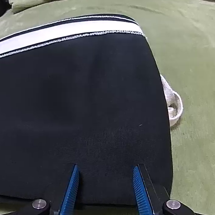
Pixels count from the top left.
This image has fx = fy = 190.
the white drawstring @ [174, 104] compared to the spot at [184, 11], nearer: the white drawstring @ [174, 104]
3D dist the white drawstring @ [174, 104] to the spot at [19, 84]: 173 mm
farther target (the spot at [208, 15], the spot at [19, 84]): the spot at [208, 15]
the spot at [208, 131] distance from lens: 165 mm
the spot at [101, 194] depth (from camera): 110 mm
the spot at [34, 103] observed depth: 174 mm
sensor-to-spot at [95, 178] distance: 117 mm
